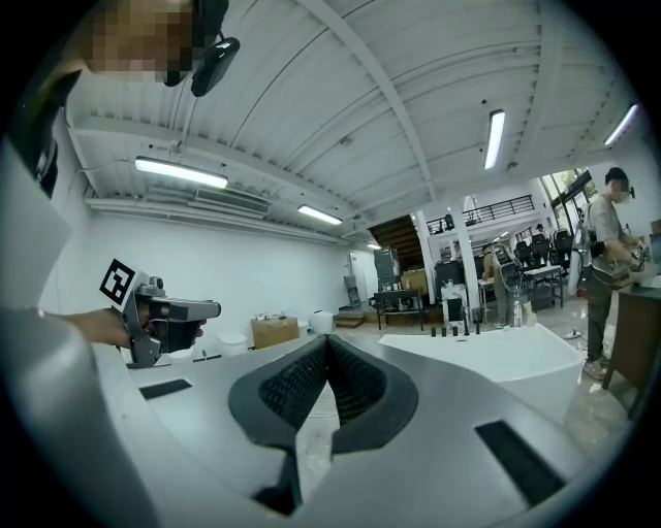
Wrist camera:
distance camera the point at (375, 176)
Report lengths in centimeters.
247.1 cm
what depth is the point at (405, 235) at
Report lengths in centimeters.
450.0 cm
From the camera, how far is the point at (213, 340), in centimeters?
224.6 cm
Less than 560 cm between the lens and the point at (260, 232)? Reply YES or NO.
YES
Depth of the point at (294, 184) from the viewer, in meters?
2.180 m
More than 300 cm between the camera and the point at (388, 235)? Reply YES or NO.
YES
